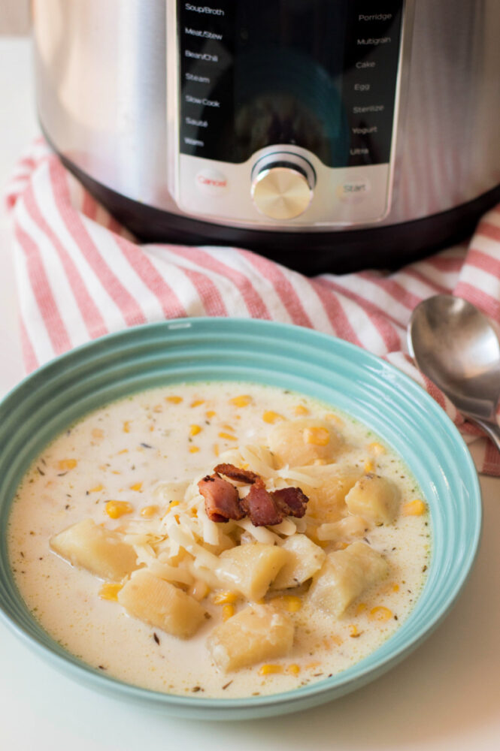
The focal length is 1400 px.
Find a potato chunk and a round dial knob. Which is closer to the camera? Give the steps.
Potato chunk: pixel (95, 550), depth ≈ 58.8 cm
Round dial knob: pixel (282, 188), depth ≈ 69.4 cm
Comparison: 58.8 < 69.4
Closer to the camera: potato chunk
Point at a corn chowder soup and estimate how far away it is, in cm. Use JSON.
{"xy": [219, 538], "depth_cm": 58.8}
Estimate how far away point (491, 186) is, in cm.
74.7
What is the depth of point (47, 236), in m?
0.787
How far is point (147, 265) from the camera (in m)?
0.755
